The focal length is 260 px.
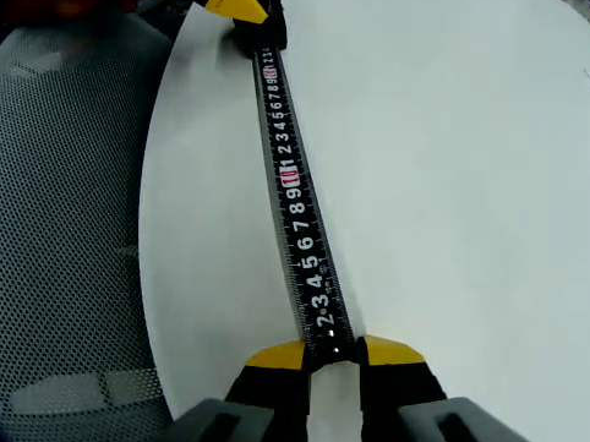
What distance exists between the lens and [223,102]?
19.3 cm

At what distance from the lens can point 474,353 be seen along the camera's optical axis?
0.350 feet

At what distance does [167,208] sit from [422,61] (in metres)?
0.238

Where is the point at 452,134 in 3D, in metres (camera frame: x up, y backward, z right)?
(0.062, -0.149, 0.107)

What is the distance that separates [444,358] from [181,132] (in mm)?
243

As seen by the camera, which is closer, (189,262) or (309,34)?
(189,262)

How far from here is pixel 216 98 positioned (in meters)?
0.196

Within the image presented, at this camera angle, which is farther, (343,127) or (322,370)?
(343,127)

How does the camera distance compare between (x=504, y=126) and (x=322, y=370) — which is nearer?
(x=322, y=370)

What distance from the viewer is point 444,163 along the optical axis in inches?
5.65

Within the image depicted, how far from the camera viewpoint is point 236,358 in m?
0.132

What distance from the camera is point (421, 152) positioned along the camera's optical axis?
149mm

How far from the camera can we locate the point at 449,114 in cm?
15.4

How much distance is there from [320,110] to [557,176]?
199 mm

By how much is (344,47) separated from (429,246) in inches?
7.31

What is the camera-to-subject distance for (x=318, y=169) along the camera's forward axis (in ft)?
0.516

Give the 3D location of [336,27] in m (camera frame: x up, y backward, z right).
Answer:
(0.194, -0.205, 0.033)
